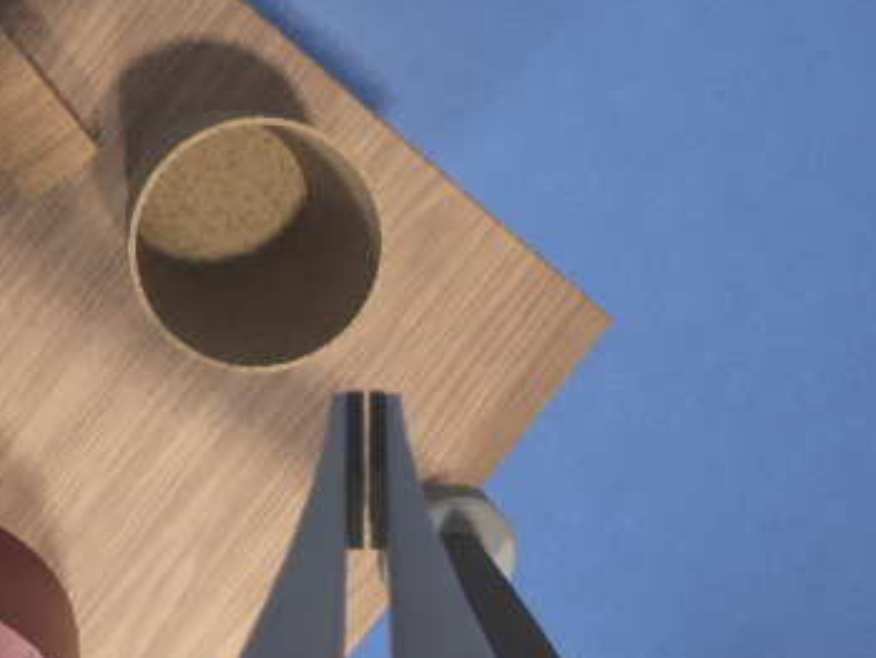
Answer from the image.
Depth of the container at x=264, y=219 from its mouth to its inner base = 13.7 cm
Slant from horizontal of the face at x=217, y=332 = 88°
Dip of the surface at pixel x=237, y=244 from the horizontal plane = 0°
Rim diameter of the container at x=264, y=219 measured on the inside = 10.9 cm
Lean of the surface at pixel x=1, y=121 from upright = 90°
